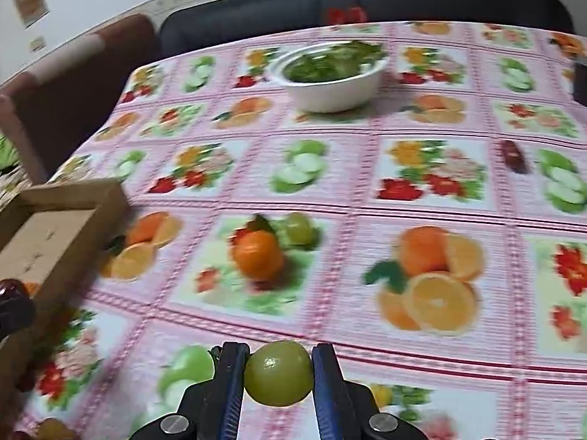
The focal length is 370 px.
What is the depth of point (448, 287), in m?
0.213
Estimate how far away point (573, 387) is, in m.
0.142
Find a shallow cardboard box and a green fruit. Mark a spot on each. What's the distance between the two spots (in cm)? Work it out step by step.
Shallow cardboard box: pixel (49, 236), depth ≈ 37.1 cm
Green fruit: pixel (280, 377), depth ≈ 10.7 cm
Gap in the image plane ≈ 26.9 cm
Depth gap = 37.1 - 10.7 = 26.4 cm
Straight-line distance = sqrt(gap in the image plane^2 + depth gap^2) = sqrt(26.9^2 + 26.4^2) = 37.7 cm
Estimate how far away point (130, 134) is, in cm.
51.9
